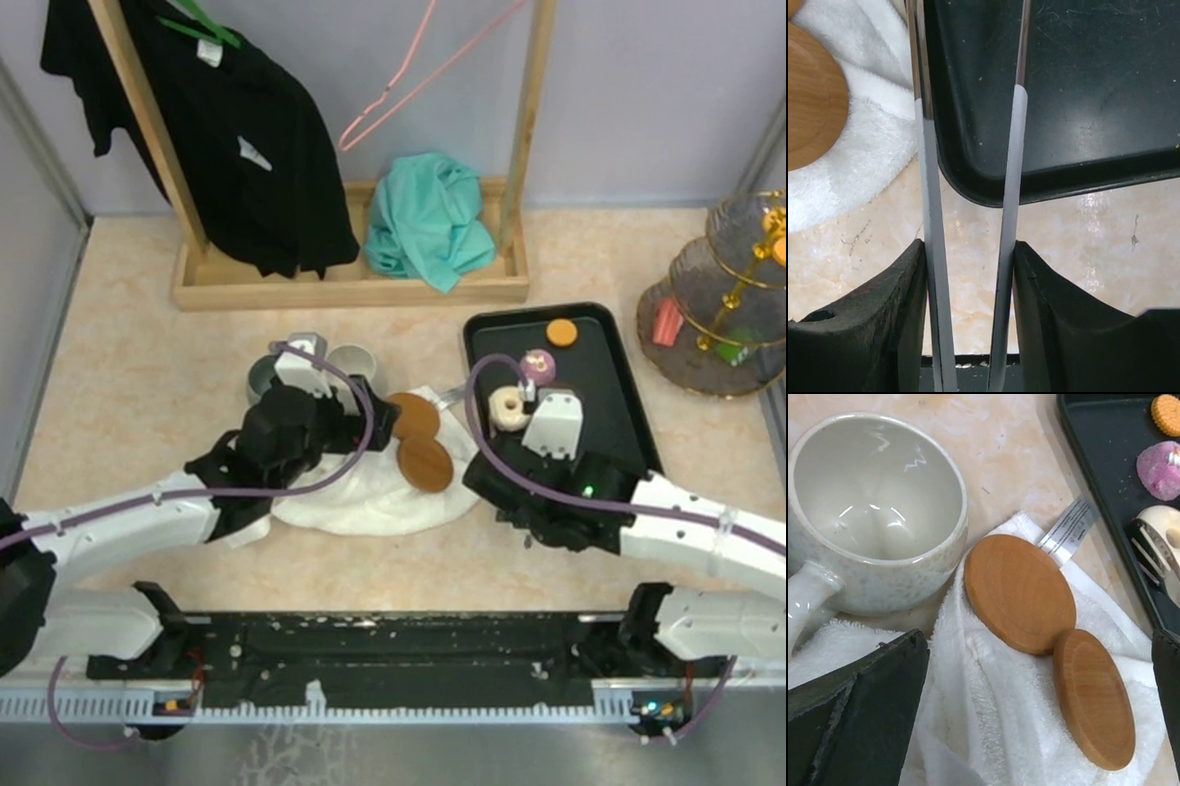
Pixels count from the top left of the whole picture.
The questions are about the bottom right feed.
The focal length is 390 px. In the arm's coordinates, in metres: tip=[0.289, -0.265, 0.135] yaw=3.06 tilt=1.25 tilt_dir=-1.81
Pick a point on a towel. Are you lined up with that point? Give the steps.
Towel: pixel (985, 714)
Spot straight below the gripper: (992, 660)
Error right in the picture: about -0.006 m
Error up in the picture: about -0.027 m
Picture right, in the arm's axes = (cos(yaw), sin(yaw)) = (cos(3.06), sin(3.06)) = (-0.997, 0.082)
Picture up, in the arm's axes = (-sin(yaw), cos(yaw)) = (-0.082, -0.997)
Move = error right * picture right + error up * picture up = -0.006 * (-0.997, 0.082) + (-0.027) * (-0.082, -0.997) = (0.008, 0.026) m
Target = tip + move = (0.289, -0.265) + (0.008, 0.026) = (0.297, -0.239) m
Distance to move = sqrt(0.008^2 + 0.026^2) = 0.027 m
Lined up (within 0.02 m)? 0.027 >= 0.02, so no
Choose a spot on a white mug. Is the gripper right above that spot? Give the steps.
White mug: pixel (868, 507)
Spot straight below the gripper: (992, 660)
Error right in the picture: about -0.071 m
Error up in the picture: about 0.100 m
Picture right, in the arm's axes = (cos(yaw), sin(yaw)) = (cos(3.06), sin(3.06)) = (-0.997, 0.082)
Picture up, in the arm's axes = (-sin(yaw), cos(yaw)) = (-0.082, -0.997)
Move = error right * picture right + error up * picture up = -0.071 * (-0.997, 0.082) + 0.100 * (-0.082, -0.997) = (0.063, -0.106) m
Target = tip + move = (0.289, -0.265) + (0.063, -0.106) = (0.352, -0.371) m
Distance to move = sqrt(0.063^2 + (-0.106)^2) = 0.123 m
Lined up (within 0.02 m)? 0.123 >= 0.02, so no
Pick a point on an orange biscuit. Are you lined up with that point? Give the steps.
Orange biscuit: pixel (1171, 414)
Spot straight below the gripper: (992, 660)
Error right in the picture: about 0.201 m
Error up in the picture: about 0.281 m
Picture right, in the arm's axes = (cos(yaw), sin(yaw)) = (cos(3.06), sin(3.06)) = (-0.997, 0.082)
Picture up, in the arm's axes = (-sin(yaw), cos(yaw)) = (-0.082, -0.997)
Move = error right * picture right + error up * picture up = 0.201 * (-0.997, 0.082) + 0.281 * (-0.082, -0.997) = (-0.223, -0.264) m
Target = tip + move = (0.289, -0.265) + (-0.223, -0.264) = (0.066, -0.529) m
Distance to move = sqrt((-0.223)^2 + (-0.264)^2) = 0.346 m
Lined up (within 0.02 m)? 0.346 >= 0.02, so no
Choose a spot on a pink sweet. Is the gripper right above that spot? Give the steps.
Pink sweet: pixel (1162, 470)
Spot straight below the gripper: (992, 660)
Error right in the picture: about 0.169 m
Error up in the picture: about 0.193 m
Picture right, in the arm's axes = (cos(yaw), sin(yaw)) = (cos(3.06), sin(3.06)) = (-0.997, 0.082)
Picture up, in the arm's axes = (-sin(yaw), cos(yaw)) = (-0.082, -0.997)
Move = error right * picture right + error up * picture up = 0.169 * (-0.997, 0.082) + 0.193 * (-0.082, -0.997) = (-0.184, -0.179) m
Target = tip + move = (0.289, -0.265) + (-0.184, -0.179) = (0.105, -0.444) m
Distance to move = sqrt((-0.184)^2 + (-0.179)^2) = 0.257 m
Lined up (within 0.02 m)? 0.257 >= 0.02, so no
